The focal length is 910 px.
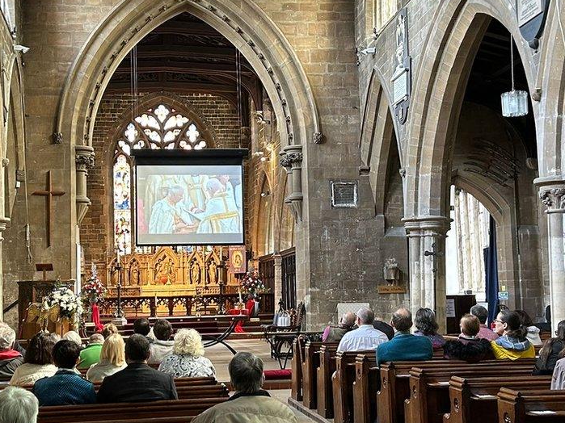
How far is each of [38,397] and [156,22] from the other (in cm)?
1407

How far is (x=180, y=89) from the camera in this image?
30.5 metres

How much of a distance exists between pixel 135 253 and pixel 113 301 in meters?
2.42

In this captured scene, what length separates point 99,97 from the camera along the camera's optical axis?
1829cm

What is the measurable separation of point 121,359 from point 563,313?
5.87 meters

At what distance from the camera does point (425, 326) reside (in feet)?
27.8

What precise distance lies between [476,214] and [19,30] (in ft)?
41.8

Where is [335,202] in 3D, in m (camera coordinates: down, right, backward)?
(-0.19, 1.07, -18.29)

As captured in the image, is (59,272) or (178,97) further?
(178,97)

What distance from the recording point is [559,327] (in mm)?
6913

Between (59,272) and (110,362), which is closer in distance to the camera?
(110,362)

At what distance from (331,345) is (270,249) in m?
19.2

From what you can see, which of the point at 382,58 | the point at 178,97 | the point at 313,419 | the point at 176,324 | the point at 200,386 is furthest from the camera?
the point at 178,97

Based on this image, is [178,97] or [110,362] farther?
[178,97]

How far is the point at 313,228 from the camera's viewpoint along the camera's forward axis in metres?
18.2

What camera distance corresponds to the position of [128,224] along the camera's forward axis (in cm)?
3092

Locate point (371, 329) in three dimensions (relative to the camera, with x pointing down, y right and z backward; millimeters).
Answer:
(1231, 923, -9464)

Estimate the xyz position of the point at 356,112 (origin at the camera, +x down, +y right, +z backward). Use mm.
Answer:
(-2026, 1503, -18616)

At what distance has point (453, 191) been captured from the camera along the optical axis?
84.0 feet

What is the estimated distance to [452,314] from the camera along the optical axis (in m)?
20.0

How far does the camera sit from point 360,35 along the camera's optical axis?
1854cm

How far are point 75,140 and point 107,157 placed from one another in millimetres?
13000

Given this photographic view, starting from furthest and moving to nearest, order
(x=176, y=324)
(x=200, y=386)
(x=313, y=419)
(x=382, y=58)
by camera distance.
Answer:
(x=176, y=324) → (x=382, y=58) → (x=313, y=419) → (x=200, y=386)
